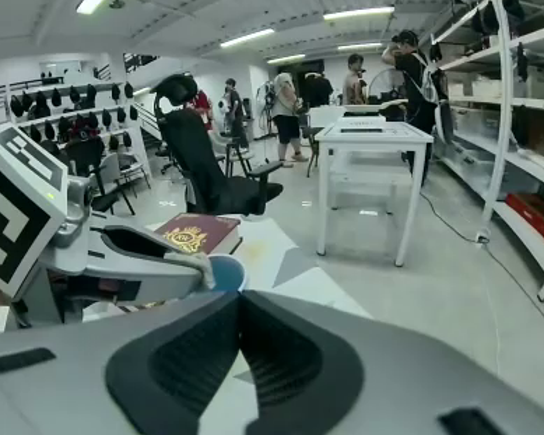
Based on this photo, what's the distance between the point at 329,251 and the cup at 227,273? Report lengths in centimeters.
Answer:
136.9 centimeters
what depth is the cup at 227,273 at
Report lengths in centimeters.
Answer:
22.2 centimeters
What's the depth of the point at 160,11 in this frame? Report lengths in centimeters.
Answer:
215.9 centimeters
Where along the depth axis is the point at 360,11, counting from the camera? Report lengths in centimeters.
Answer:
244.1 centimeters
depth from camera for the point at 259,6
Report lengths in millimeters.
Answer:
2660 millimeters
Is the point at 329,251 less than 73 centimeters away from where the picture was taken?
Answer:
No
